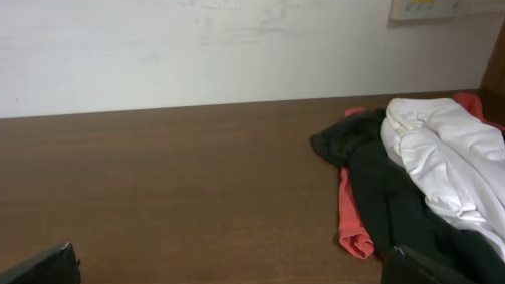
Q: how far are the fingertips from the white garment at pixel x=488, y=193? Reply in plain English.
Straight-line range from the fingertips to the white garment: 33.4 cm.

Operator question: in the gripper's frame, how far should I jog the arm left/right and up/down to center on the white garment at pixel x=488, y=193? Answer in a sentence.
It's 25.0 cm to the right and 10.5 cm down in the gripper's frame.

